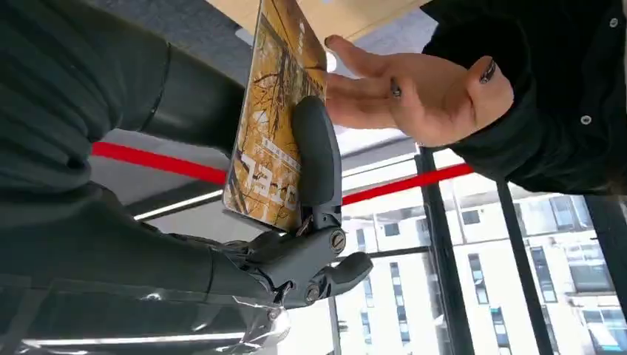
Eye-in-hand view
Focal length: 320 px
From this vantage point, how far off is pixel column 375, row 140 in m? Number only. 3.41
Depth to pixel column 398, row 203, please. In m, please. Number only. 3.91
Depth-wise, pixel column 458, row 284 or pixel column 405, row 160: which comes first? pixel column 458, row 284
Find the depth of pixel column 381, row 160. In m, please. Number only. 3.55
